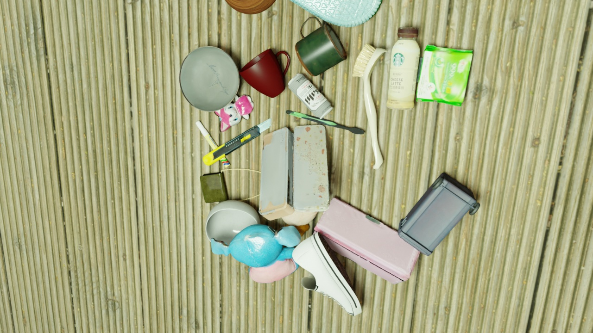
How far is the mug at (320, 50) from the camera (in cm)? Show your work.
Opposite edges: (304, 21), (332, 67)
Physical size ≈ 11.2 cm
Size in pixels = √((332 − 304)² + (67 − 21)²) = 54 px
Focal length ≈ 430 px
Distance = focal length × physical size ÷ size in pixels = 430 × 11.2 ÷ 54 = 89.2 cm
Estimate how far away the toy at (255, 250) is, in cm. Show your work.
Opposite edges: (210, 240), (298, 244)
Physical size ≈ 20.8 cm
Size in pixels = √((298 − 210)² + (244 − 240)²) = 88 px
Distance = focal length × physical size ÷ size in pixels = 430 × 20.8 ÷ 88 = 101.6 cm
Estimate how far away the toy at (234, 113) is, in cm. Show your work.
Opposite edges: (220, 120), (253, 102)
Physical size ≈ 8.9 cm
Size in pixels = √((253 − 220)² + (120 − 102)²) = 38 px
Distance = focal length × physical size ÷ size in pixels = 430 × 8.9 ÷ 38 = 100.7 cm
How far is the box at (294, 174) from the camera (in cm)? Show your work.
Opposite edges: (297, 126), (296, 225)
Physical size ≈ 21.6 cm
Size in pixels = √((297 − 296)² + (225 − 126)²) = 99 px
Distance = focal length × physical size ÷ size in pixels = 430 × 21.6 ÷ 99 = 93.8 cm
